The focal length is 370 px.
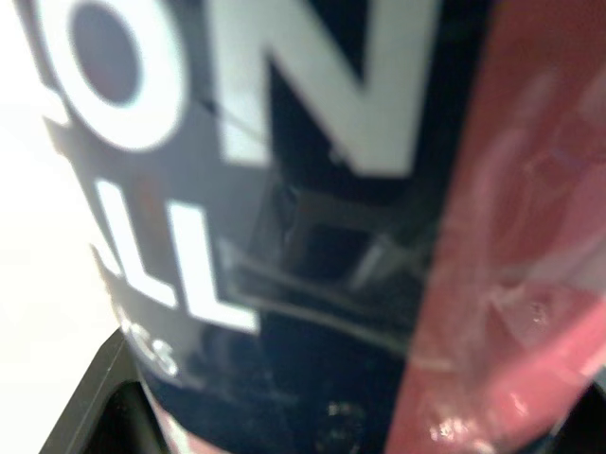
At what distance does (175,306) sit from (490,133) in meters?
0.042

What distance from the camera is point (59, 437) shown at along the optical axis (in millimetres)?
56

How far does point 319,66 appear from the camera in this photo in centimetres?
3.5

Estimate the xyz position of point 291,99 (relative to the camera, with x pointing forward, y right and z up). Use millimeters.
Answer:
(36, -1, 12)

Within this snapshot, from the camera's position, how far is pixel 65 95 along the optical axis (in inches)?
1.63

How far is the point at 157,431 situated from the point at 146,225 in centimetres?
4.8

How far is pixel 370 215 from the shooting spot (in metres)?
0.040

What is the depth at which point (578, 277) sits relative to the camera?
0.045 metres

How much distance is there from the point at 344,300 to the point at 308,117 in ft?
0.070

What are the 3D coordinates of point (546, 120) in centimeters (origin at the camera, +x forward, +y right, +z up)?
(3.8, 2.5, 1.1)

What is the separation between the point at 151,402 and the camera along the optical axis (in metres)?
0.064

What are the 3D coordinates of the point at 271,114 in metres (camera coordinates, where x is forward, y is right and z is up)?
(0.037, -0.003, 0.011)

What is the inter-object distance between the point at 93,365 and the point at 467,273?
2.49 inches

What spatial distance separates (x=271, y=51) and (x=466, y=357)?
4.4cm

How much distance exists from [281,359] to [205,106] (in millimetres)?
32

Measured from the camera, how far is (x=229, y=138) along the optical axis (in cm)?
3.8

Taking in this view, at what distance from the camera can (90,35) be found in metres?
0.037

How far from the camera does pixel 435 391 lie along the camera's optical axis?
50mm
